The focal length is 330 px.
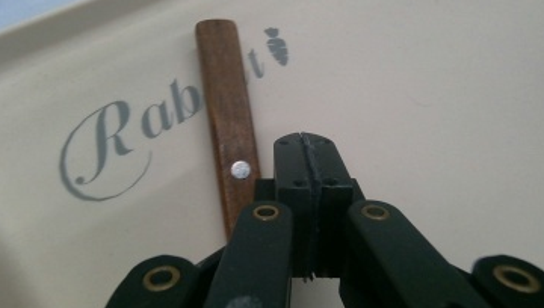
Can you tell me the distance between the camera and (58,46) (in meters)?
0.12

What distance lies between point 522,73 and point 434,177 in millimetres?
84

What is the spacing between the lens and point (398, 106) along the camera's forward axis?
0.470 ft

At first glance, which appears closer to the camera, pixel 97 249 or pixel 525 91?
pixel 97 249

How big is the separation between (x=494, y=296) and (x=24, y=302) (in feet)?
0.38

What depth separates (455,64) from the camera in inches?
6.28

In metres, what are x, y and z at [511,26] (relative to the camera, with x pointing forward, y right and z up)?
(0.178, 0.129, 0.069)

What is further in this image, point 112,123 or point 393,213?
point 112,123

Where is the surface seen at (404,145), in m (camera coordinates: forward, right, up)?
(0.136, 0.055, 0.003)

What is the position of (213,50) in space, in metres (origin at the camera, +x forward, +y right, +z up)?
(0.125, -0.022, 0.039)

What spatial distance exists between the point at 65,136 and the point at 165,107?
0.113ft

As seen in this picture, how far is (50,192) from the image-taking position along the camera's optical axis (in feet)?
0.34

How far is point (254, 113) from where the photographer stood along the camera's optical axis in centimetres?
12.8

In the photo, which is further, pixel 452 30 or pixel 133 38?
pixel 452 30

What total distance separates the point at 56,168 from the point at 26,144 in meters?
0.01

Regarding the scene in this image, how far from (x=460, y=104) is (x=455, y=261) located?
0.07 metres

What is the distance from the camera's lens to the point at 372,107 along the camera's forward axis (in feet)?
0.46

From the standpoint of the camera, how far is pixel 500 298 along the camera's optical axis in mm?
52

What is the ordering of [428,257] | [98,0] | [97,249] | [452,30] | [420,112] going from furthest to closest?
[452,30]
[420,112]
[98,0]
[97,249]
[428,257]

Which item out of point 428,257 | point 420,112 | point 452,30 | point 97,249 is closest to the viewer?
point 428,257

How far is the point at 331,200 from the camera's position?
7.9 cm

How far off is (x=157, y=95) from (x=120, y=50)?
0.98 inches

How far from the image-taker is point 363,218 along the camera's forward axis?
0.232ft
